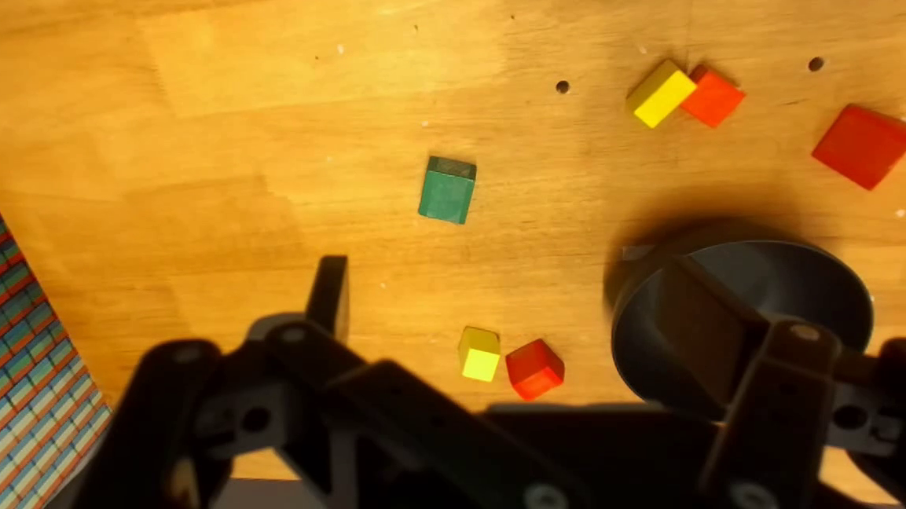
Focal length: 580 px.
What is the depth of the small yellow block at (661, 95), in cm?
38.2
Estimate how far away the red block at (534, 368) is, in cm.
51.4
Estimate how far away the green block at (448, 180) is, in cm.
44.5
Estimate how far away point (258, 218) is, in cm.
50.5
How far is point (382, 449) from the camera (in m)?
0.09
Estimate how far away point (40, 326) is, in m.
0.95
